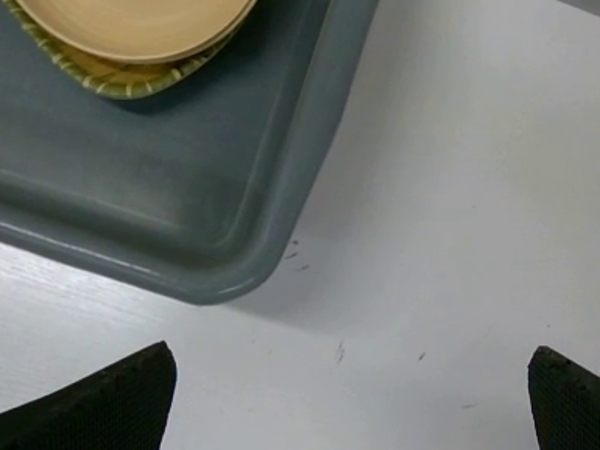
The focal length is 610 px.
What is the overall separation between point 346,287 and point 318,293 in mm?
24

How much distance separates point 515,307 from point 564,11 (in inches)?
10.80

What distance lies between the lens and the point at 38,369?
0.484 m

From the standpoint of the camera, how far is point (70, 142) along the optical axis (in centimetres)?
50.3

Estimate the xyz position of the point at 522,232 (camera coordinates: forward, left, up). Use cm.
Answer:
(52.0, -19.5, -0.6)

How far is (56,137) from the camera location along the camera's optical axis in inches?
19.80

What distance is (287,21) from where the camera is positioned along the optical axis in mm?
525

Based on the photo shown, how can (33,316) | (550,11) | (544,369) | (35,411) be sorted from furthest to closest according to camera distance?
(550,11), (33,316), (544,369), (35,411)

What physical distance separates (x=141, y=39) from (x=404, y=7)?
0.728ft

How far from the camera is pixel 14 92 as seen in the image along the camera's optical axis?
1.660ft

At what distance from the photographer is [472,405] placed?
1.631 ft

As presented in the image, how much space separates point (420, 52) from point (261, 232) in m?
0.262

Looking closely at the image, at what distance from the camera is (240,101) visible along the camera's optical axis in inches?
20.19

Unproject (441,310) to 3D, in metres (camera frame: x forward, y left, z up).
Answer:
(0.507, -0.120, -0.073)

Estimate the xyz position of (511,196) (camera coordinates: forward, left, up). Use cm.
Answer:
(52.3, -18.6, 2.5)

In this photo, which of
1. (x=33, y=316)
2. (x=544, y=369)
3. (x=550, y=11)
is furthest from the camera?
(x=550, y=11)

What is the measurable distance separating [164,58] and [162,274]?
0.181m

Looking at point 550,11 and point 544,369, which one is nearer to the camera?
point 544,369

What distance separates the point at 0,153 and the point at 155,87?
5.20 inches

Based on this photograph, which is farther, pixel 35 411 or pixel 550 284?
pixel 550 284

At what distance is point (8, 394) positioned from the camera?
48.0cm

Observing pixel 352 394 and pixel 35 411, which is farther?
pixel 352 394

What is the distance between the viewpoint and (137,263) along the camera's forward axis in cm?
35.7
